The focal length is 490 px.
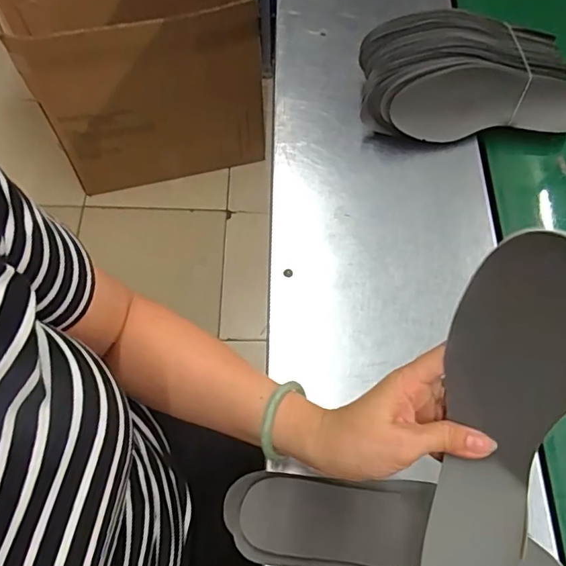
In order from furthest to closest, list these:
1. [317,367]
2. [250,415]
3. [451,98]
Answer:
[451,98] → [317,367] → [250,415]

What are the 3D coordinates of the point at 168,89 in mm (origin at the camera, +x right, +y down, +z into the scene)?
(-269, -463, 1244)

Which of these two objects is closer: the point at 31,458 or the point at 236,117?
the point at 31,458

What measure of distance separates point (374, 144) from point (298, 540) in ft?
1.418

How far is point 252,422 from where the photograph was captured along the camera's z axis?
0.354 meters

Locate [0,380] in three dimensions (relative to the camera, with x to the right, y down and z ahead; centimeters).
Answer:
(-12.4, 4.4, 22.6)

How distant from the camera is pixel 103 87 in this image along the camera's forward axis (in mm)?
1181

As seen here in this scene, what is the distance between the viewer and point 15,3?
134.1 centimetres

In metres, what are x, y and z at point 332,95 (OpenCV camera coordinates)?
(0.064, -0.234, 0.627)

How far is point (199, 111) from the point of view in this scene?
135.5cm

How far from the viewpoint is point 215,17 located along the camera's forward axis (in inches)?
44.82

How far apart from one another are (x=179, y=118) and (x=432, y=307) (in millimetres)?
1061

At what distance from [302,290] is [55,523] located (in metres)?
0.309

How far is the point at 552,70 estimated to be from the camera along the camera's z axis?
59.5 cm

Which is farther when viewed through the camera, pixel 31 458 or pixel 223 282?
pixel 223 282

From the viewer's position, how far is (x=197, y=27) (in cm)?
113.3

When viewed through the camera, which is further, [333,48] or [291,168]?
[333,48]

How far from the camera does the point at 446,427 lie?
30.7cm

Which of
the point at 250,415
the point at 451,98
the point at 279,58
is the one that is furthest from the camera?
the point at 279,58

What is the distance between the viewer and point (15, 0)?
1.338 meters

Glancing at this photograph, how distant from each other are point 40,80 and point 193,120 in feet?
1.213

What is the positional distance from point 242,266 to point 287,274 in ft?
2.864

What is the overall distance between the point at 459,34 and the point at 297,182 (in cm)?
24.7
